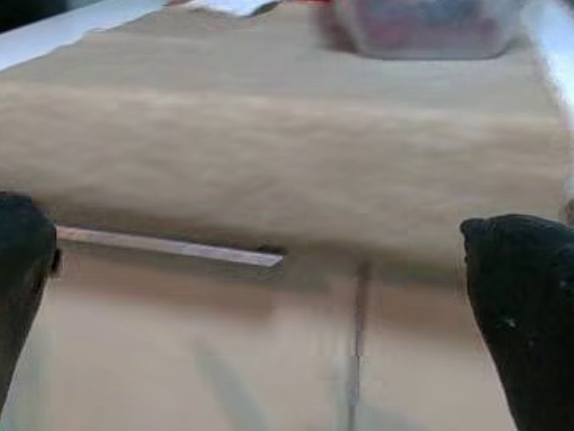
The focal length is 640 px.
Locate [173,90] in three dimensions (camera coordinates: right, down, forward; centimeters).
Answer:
(-6.4, -7.0, 34.8)

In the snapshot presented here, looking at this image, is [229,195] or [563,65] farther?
[563,65]

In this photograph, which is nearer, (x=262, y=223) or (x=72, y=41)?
(x=262, y=223)

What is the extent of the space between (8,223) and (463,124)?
258 mm

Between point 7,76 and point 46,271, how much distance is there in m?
0.33

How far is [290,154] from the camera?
320 mm

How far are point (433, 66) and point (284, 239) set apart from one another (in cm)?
14.8

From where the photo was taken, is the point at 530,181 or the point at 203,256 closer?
the point at 530,181

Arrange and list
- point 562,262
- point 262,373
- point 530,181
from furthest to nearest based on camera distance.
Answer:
point 262,373, point 530,181, point 562,262

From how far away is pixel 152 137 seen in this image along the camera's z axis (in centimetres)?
33.4

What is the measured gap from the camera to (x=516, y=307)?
3.55 inches

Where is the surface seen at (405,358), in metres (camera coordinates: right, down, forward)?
(0.070, 0.086, 0.404)

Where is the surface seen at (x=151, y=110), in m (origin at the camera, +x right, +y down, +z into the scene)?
(-0.073, -0.057, 0.334)

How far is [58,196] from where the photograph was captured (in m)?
0.36

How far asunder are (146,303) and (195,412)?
3.79 inches

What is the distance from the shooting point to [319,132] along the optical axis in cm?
31.5

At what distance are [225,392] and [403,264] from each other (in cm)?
18.6

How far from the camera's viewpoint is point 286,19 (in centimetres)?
53.8

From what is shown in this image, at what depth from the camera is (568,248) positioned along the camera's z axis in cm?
8.2

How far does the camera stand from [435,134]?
0.31 meters

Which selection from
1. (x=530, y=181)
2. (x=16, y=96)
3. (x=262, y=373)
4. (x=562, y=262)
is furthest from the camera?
(x=262, y=373)

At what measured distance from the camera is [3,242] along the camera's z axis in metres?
0.08

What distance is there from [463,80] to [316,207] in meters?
0.12
